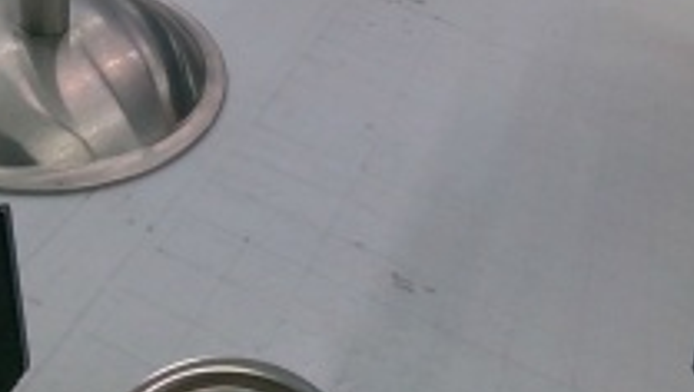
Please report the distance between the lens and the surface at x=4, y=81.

I'd say 26.6 centimetres.

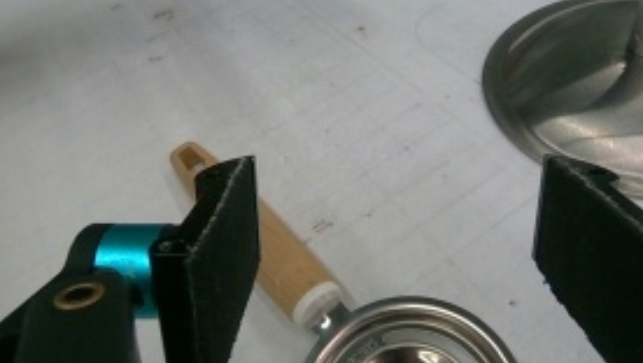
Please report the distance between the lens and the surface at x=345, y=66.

I'd say 29.1 centimetres.

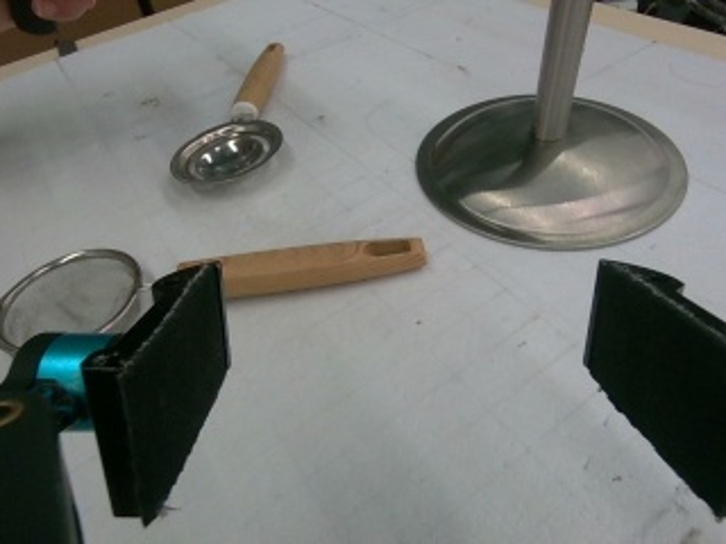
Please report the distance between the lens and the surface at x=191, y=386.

I'd say 8.0 centimetres.

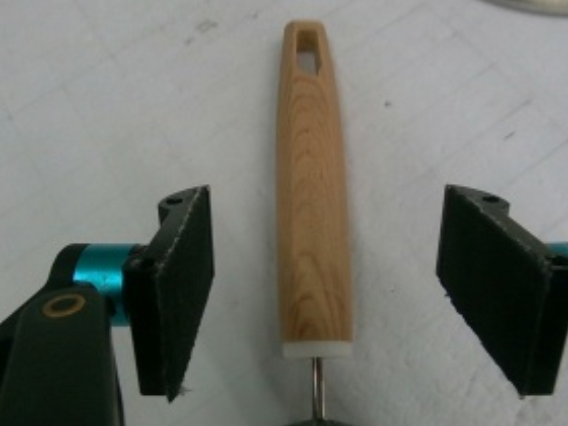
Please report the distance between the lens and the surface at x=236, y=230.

I'd say 15.2 centimetres.

